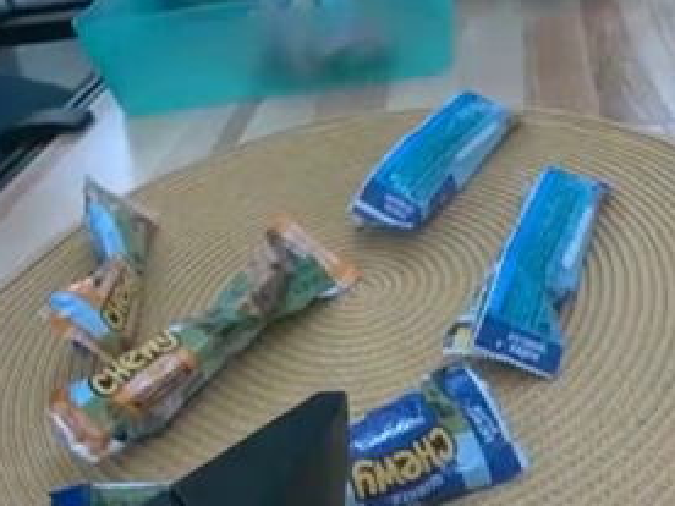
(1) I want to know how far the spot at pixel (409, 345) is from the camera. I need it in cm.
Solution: About 29.5 cm.
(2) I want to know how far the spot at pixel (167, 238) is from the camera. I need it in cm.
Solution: The depth is 41.9 cm.
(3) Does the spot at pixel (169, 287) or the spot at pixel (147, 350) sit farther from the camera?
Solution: Farther: the spot at pixel (169, 287)
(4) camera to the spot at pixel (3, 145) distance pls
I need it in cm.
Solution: I'd say 59.9 cm.
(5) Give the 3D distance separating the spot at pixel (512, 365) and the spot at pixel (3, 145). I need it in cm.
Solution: I'd say 45.1 cm.
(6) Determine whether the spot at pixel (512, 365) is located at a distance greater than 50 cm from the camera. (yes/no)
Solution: no
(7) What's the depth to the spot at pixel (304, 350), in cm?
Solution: It's about 31.2 cm away.
